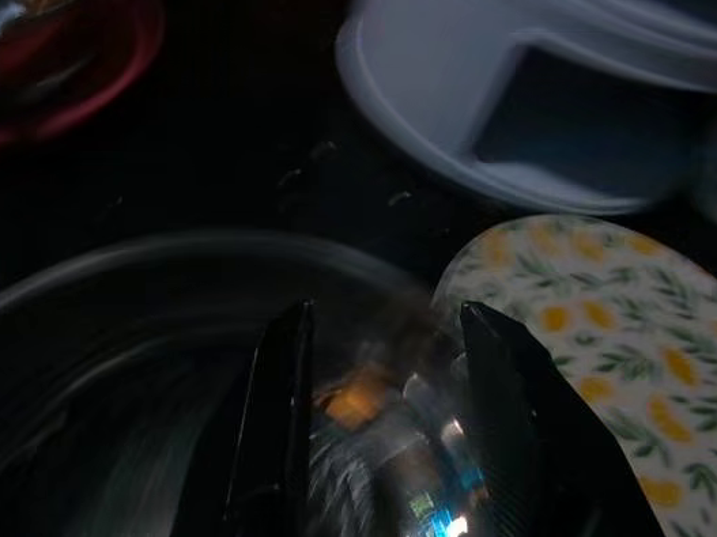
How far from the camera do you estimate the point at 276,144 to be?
0.29 m

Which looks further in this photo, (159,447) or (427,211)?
(427,211)

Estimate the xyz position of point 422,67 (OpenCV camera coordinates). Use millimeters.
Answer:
(33, -104, 278)

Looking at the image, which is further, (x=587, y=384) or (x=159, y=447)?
(x=587, y=384)

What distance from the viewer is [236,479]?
6.8 cm

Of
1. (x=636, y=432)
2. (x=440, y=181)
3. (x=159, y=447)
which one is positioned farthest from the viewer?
(x=440, y=181)

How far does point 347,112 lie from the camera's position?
1.077 feet

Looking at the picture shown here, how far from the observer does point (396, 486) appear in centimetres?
17.8

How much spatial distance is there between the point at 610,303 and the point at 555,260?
33mm

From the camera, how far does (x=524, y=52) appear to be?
0.24m

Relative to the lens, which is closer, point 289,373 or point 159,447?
point 289,373

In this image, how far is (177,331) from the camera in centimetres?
20.5

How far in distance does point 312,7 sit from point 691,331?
0.32 meters

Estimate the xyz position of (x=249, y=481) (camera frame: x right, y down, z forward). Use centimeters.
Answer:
(-1.3, 2.6, 6.8)

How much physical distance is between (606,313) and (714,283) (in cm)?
7.7

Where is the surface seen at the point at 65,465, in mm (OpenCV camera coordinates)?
(-93, 62, 173)

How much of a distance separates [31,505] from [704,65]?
0.29 m

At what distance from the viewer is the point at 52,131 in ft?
0.78

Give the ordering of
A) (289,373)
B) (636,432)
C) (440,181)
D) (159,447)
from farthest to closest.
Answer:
(440,181), (636,432), (159,447), (289,373)

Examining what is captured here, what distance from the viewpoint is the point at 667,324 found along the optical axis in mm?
278

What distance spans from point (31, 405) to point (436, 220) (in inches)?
7.90

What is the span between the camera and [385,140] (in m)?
0.32

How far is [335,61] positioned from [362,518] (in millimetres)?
278
